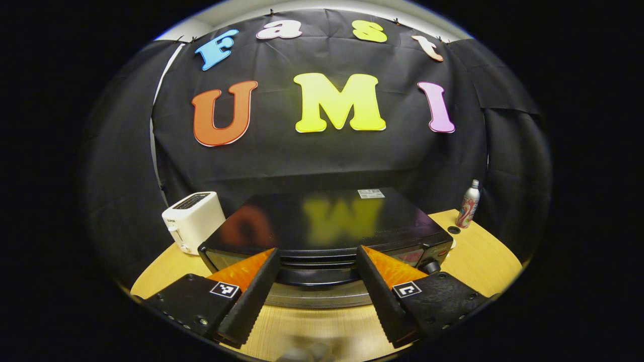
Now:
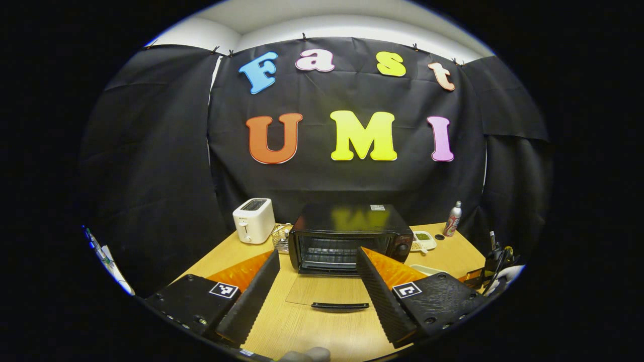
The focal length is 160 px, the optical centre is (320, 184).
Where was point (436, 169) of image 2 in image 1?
[436, 142]
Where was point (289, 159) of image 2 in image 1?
[240, 137]
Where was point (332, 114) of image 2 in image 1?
[296, 78]
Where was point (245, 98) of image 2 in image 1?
[195, 76]
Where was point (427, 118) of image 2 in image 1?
[418, 84]
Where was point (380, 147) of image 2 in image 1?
[362, 114]
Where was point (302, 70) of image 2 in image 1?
[262, 39]
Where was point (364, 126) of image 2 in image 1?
[339, 90]
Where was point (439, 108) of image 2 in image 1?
[430, 76]
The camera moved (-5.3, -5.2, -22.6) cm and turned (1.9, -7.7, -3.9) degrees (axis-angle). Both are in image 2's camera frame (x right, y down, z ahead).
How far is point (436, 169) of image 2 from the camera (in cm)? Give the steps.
Same point in image 1: (436, 142)
Lens distortion: too large to triangulate
Depth ≈ 68.6 cm
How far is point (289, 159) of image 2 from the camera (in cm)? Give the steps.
Same point in image 1: (240, 137)
Lens distortion: too large to triangulate
Depth ≈ 76.9 cm
